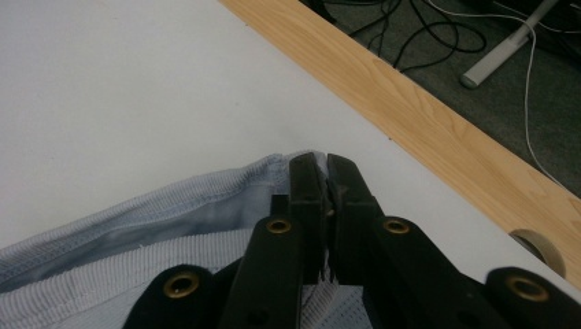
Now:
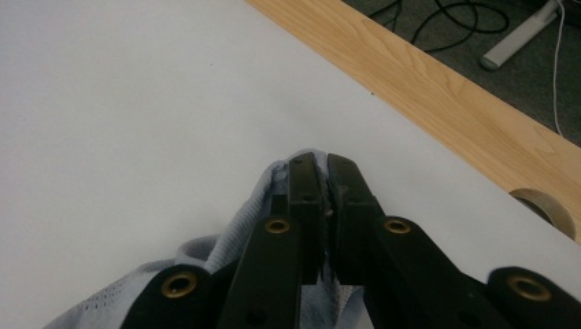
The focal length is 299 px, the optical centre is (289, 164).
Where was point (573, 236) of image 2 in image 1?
[563, 274]
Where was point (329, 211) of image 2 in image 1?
on the gripper
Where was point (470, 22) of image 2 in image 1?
[452, 41]
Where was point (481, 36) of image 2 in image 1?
[461, 55]
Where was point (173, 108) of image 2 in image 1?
[203, 149]
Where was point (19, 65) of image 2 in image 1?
[43, 97]
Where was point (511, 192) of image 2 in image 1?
[511, 232]
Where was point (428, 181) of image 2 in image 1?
[442, 225]
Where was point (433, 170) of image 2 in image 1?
[447, 215]
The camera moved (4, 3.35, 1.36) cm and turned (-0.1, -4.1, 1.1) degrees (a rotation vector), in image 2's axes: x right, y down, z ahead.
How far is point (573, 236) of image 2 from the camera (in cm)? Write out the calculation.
Match in image 1: (563, 274)
Lens distortion: small
With the camera's turn undone = (563, 274) rotated by (0.1, 4.1, -1.1) degrees = (607, 276)
Shift in y = 276 − 236 = 40 px
Pixels from centre = 276 − 164 = 112 px
Depth = (focal length × move down − pixels from centre × move ahead) / shift = (299 × 3.35 − 112 × 1.36) / 40 = (1001.65 − 152.32) / 40 = 849.33 / 40 = 21.2 cm
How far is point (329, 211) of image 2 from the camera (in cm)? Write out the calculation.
Match in image 1: it moves with the camera, so can't triangulate
Estimated depth ≈ 8.6 cm
